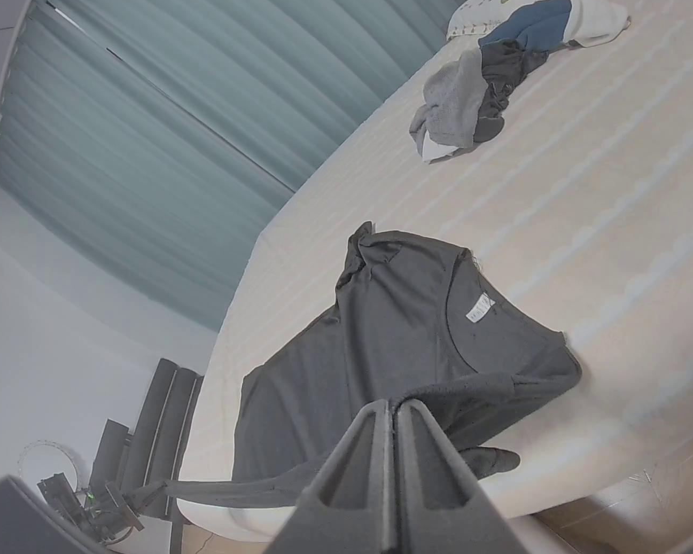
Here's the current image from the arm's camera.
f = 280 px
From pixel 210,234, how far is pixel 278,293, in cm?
Roughly 147.9 cm

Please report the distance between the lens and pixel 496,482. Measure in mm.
Roughly 176 mm

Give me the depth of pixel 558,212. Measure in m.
Roughly 0.242 m

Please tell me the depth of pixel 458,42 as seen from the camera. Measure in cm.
Roughly 83.5 cm

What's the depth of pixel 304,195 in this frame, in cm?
Roughly 125.7 cm

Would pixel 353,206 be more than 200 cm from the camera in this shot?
Nope

